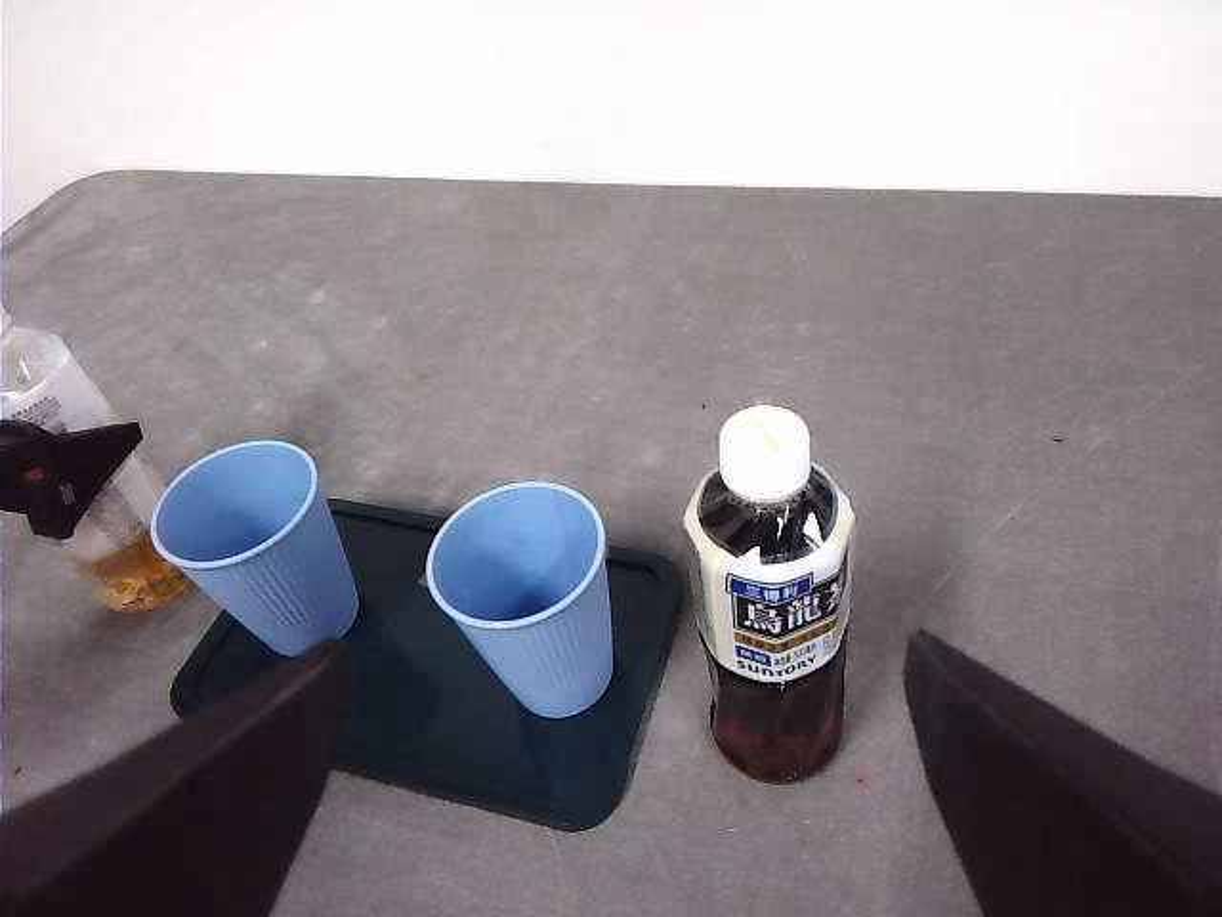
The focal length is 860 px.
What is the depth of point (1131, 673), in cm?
43.1
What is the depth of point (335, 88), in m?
0.825
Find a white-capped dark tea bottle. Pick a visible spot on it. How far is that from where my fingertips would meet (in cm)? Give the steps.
Where the fingertips would meet: pixel (633, 662), depth: about 12.3 cm
White-capped dark tea bottle: pixel (768, 602), depth: about 30.4 cm
Forward = object depth - fingertip depth = 30.4 - 12.3 = 18.1 cm
Right of the fingertips: about 4.9 cm
Down from the fingertips: about 2.2 cm
Total distance = sqrt(forward^2 + right^2 + down^2) = sqrt(18.1^2 + 4.9^2 + 2.2^2) = 18.9 cm
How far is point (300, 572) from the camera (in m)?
0.441
